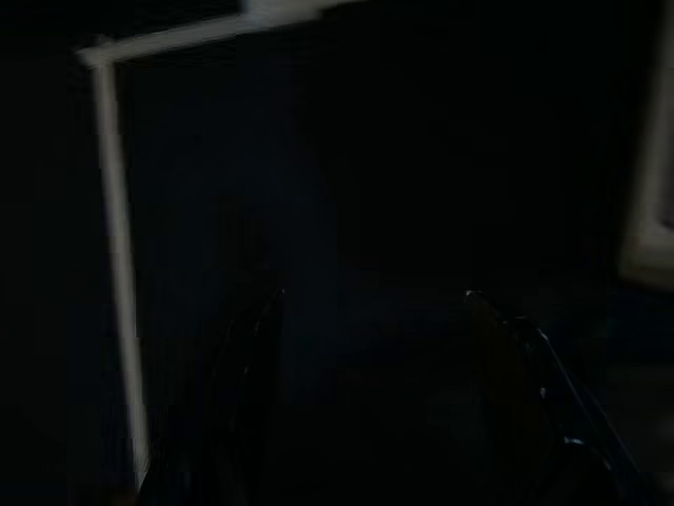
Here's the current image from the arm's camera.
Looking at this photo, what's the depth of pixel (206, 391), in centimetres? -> 7.4 centimetres
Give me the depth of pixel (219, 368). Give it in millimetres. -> 78 millimetres
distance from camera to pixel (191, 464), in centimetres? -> 6.4 centimetres
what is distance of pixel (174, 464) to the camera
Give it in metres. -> 0.064 metres
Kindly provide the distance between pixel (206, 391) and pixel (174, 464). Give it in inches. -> 0.5 inches
